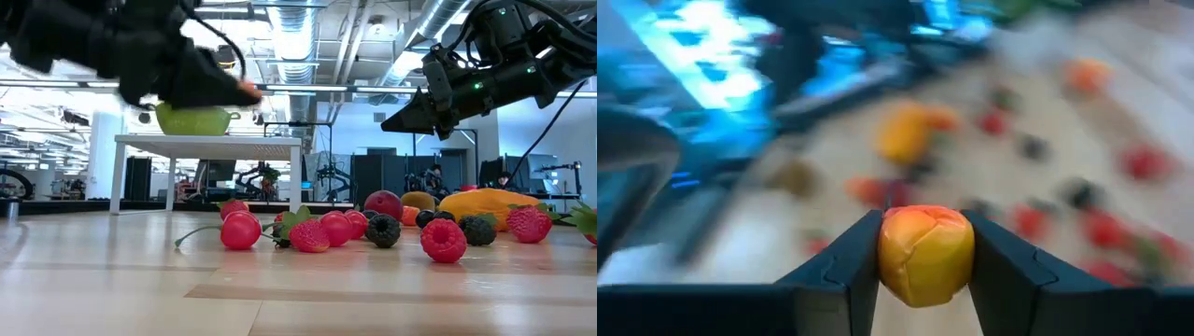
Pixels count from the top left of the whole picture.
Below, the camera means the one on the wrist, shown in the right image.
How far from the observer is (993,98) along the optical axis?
0.394 metres

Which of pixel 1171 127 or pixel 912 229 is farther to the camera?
pixel 1171 127

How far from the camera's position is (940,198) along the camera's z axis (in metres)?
0.317

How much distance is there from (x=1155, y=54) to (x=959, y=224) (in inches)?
15.68

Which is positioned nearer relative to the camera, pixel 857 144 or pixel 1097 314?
pixel 1097 314

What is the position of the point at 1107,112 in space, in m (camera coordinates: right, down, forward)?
(0.212, -0.059, 0.302)

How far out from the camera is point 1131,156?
23.7 cm

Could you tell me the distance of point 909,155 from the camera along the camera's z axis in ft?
1.223

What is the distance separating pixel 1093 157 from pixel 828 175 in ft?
1.114

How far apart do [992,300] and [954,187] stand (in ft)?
0.802

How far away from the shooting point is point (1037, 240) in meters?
0.232

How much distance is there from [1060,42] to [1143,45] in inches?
3.57

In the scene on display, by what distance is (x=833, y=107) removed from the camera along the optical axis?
64.6cm

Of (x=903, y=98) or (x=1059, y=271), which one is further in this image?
(x=903, y=98)

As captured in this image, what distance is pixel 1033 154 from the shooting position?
0.304 metres

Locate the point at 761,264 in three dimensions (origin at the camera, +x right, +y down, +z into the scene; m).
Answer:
(-0.166, 0.113, 0.365)

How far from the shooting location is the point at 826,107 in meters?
0.656

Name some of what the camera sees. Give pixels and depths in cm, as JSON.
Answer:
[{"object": "small orange-yellow fruit", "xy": [925, 254], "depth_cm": 7.9}]
